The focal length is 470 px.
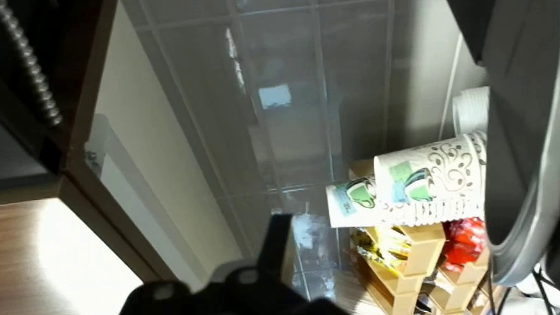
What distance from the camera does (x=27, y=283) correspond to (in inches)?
16.10

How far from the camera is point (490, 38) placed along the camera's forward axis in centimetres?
27.1

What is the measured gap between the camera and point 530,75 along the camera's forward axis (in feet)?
0.705

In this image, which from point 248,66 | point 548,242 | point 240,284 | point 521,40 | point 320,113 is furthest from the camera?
point 320,113

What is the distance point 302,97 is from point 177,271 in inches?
13.61

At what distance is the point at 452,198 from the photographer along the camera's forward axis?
55.3 cm

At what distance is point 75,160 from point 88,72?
81mm

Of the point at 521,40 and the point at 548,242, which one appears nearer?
the point at 548,242

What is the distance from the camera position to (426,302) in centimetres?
116.5

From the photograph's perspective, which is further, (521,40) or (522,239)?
(521,40)

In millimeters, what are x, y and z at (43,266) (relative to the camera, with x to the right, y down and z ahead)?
(-184, 86, 387)

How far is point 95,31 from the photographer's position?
16.29 inches

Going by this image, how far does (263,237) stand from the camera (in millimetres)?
1094

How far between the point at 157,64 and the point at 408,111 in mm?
405

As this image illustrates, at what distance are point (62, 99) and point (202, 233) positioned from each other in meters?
0.461

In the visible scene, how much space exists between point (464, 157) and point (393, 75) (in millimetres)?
231

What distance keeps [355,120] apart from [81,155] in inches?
20.74

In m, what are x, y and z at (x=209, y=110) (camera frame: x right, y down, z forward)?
(-0.110, -0.074, 0.761)

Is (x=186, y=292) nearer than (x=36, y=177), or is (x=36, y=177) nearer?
(x=186, y=292)

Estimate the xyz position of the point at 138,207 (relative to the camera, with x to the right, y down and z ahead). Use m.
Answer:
(-0.131, 0.047, 0.454)

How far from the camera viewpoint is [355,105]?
2.527 feet

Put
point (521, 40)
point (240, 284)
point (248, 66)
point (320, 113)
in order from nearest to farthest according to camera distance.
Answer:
point (240, 284) < point (521, 40) < point (248, 66) < point (320, 113)

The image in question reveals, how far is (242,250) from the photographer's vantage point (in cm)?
113.1
